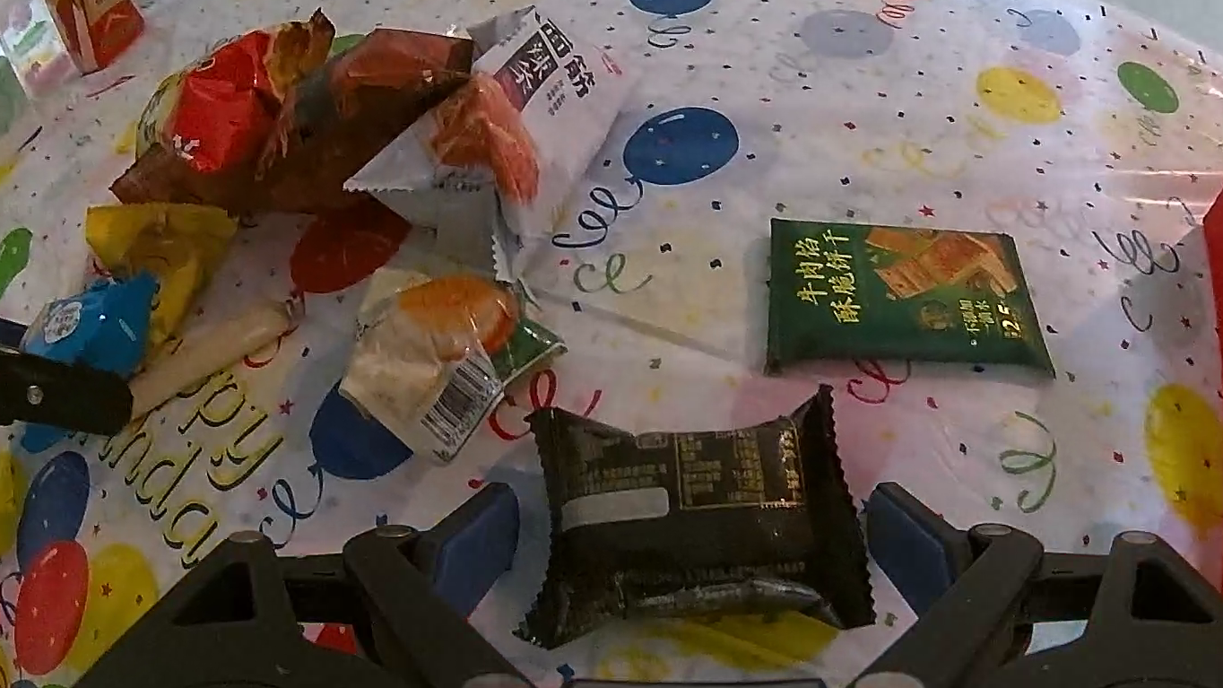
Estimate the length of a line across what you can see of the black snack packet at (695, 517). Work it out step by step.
Actual span: about 6.6 cm
Edge pixels: (551, 527), (855, 507)
Apparent span = sqrt((855 - 551)^2 + (527 - 507)^2) = 305 px
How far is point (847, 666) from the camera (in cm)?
13.5
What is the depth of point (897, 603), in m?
0.143
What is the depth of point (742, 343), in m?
0.186
